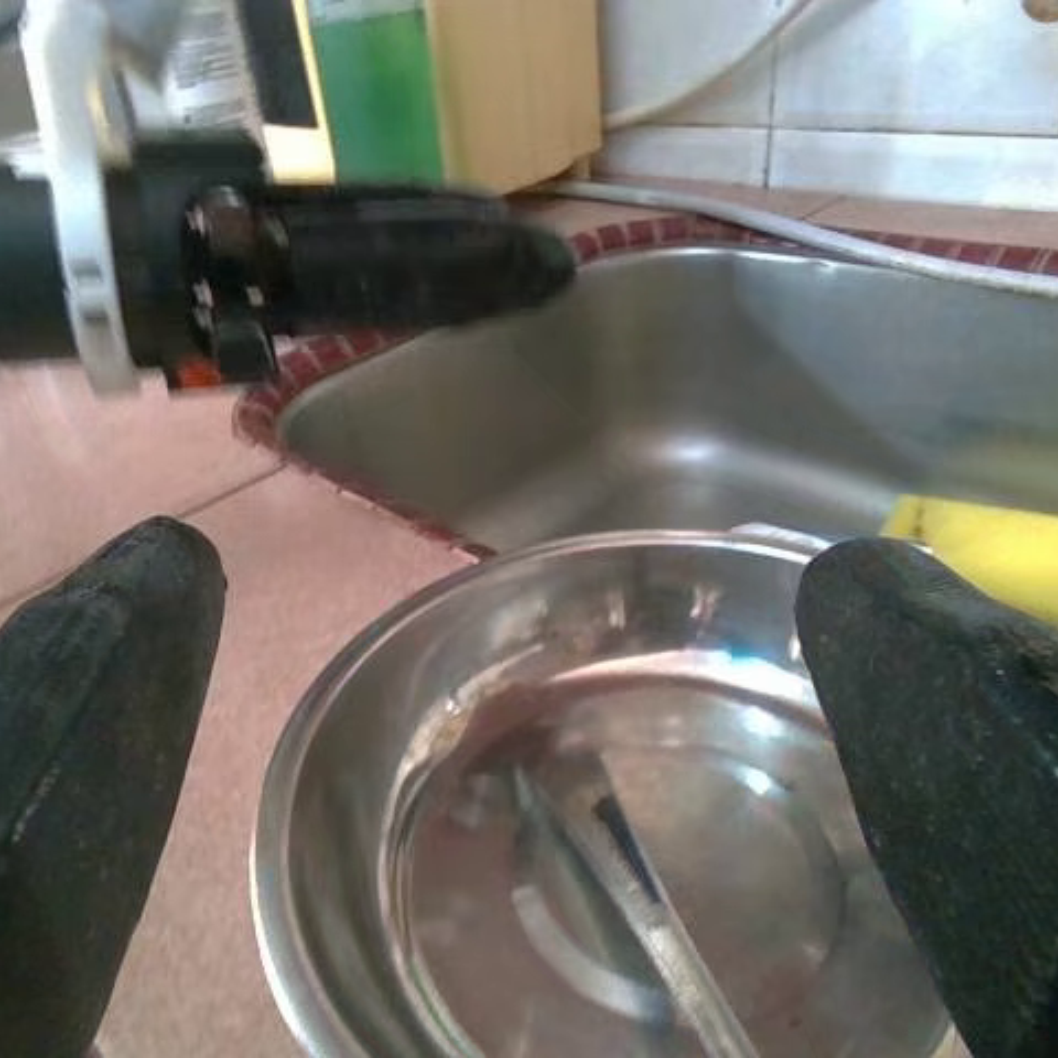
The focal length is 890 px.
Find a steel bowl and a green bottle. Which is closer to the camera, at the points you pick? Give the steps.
Steel bowl: at (433, 924), depth ≈ 16.8 cm
Green bottle: at (369, 42), depth ≈ 43.5 cm
Compare the depths: 16.8 < 43.5
Answer: steel bowl
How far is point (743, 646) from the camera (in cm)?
19.7
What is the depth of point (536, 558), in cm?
21.3
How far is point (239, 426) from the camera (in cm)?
36.8
